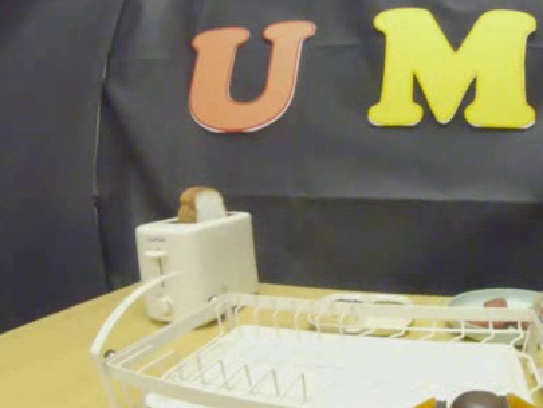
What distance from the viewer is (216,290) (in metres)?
0.637

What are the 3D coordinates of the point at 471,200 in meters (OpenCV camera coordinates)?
(0.379, -0.010, 0.761)

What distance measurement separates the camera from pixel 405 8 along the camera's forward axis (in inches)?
32.07

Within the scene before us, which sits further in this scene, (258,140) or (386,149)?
(258,140)

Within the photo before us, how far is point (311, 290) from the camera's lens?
82.8 cm

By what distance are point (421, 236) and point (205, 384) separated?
56.1 cm

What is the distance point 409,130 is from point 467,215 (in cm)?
22.5

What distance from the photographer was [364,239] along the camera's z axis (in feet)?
2.780

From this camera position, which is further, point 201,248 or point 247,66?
point 247,66

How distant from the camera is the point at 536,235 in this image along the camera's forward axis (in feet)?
2.320

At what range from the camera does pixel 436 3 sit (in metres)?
0.790

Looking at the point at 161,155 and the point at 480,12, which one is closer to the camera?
the point at 480,12

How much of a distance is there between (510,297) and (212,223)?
0.489m

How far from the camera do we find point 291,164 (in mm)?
902

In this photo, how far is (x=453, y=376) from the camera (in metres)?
0.377

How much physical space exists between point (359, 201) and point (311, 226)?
11.6 centimetres

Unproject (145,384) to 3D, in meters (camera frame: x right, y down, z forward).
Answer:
(-0.123, 0.158, 0.323)

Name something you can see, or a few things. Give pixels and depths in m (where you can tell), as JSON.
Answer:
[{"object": "white toaster", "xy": [197, 262], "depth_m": 0.599}, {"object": "white dish rack", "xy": [337, 371], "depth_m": 0.424}, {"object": "pale plate", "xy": [500, 299]}]
